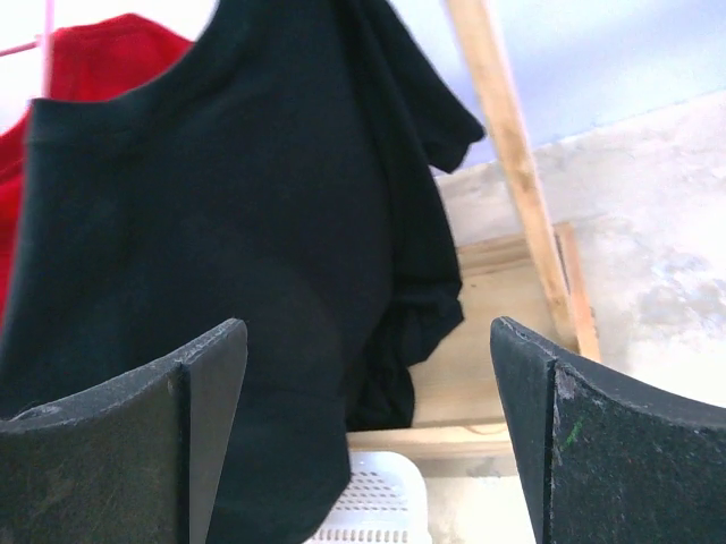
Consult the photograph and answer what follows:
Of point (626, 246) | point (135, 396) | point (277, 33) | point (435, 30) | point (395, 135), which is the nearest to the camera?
point (135, 396)

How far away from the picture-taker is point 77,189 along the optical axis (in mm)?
212

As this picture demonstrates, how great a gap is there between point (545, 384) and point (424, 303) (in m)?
0.424

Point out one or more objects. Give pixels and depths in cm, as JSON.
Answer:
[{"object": "black shirt", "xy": [227, 227], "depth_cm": 28.6}]

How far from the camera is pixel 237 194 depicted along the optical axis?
11.52 inches

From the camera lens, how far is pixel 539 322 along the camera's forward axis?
0.486 m

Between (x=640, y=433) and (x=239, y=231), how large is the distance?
0.877ft

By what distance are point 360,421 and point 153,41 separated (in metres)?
0.420

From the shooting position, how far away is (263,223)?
1.025ft

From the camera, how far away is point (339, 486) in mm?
327

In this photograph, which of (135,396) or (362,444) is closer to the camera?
(135,396)

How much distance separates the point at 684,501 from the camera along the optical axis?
6.0 centimetres

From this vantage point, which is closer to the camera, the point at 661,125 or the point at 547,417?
the point at 547,417

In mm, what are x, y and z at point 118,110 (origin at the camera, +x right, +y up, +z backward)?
(-128, 86, -224)

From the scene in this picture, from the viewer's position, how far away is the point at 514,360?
125 millimetres

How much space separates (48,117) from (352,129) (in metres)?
0.238

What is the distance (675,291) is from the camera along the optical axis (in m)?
0.440

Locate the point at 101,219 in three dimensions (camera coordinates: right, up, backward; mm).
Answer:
(-135, 30, -222)
